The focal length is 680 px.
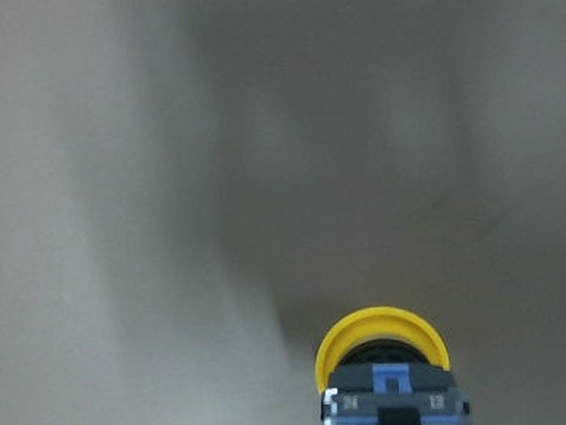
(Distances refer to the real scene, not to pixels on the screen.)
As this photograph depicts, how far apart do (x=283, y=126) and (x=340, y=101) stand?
0.058 ft

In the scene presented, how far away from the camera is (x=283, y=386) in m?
0.208

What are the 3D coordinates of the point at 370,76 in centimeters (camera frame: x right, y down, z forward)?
(2.4, -3.8, 19.0)

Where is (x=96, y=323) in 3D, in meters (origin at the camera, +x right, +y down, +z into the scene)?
(-0.057, 0.034, 0.211)

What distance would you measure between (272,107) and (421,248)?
5.9cm

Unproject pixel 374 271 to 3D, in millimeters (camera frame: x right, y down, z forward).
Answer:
(27, 18, 199)

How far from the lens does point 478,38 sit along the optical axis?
0.185m

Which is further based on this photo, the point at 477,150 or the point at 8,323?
the point at 8,323

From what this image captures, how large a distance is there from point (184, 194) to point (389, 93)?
65mm

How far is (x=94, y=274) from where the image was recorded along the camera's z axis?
0.683 ft

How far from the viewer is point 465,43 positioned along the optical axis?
0.186 metres

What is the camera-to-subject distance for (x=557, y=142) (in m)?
0.187

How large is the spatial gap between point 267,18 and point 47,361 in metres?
0.123

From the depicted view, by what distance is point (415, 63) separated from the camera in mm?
188

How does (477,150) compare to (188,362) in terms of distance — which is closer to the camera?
(477,150)

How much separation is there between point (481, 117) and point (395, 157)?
0.027 meters

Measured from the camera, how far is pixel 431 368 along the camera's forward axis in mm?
156

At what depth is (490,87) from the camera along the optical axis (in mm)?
187

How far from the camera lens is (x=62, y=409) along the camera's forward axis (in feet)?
0.713

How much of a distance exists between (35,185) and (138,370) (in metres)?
0.063
